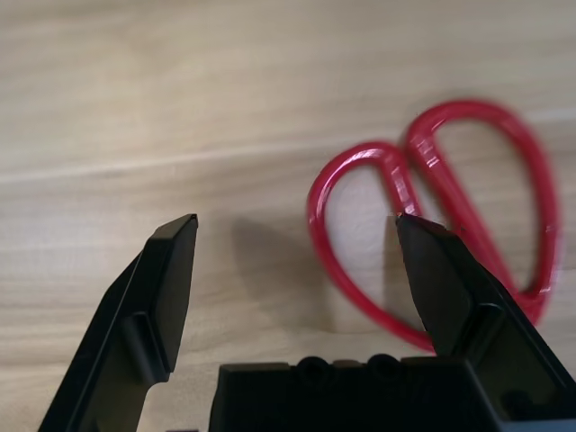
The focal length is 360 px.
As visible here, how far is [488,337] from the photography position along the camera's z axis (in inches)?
3.24

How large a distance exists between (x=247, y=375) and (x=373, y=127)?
119mm

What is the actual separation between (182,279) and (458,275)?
2.87 inches

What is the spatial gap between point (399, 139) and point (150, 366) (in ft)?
0.418

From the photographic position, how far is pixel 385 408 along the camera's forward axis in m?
0.060

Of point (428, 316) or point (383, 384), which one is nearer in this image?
point (383, 384)

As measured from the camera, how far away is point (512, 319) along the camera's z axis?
7.9 centimetres

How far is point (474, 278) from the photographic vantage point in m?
0.088

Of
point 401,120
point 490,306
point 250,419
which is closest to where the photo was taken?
point 250,419

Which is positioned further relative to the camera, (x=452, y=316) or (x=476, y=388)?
(x=452, y=316)

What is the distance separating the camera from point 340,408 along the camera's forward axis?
0.061 meters

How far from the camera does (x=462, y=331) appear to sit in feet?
0.282

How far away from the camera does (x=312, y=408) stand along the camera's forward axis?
6.1cm

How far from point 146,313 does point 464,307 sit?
72 millimetres

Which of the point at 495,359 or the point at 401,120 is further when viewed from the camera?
the point at 401,120

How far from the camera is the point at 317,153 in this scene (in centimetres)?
15.4

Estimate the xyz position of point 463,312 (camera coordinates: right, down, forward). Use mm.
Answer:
(42, 23, 86)

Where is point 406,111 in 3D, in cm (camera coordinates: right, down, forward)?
(5.1, -4.6, 15.2)

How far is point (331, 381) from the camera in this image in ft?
0.214

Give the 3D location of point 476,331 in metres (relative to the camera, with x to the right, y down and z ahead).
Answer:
(0.045, 0.027, 0.084)

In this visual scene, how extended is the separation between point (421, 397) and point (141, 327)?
55 millimetres

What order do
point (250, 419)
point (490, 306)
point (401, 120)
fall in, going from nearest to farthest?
point (250, 419) < point (490, 306) < point (401, 120)

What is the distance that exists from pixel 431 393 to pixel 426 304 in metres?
0.049
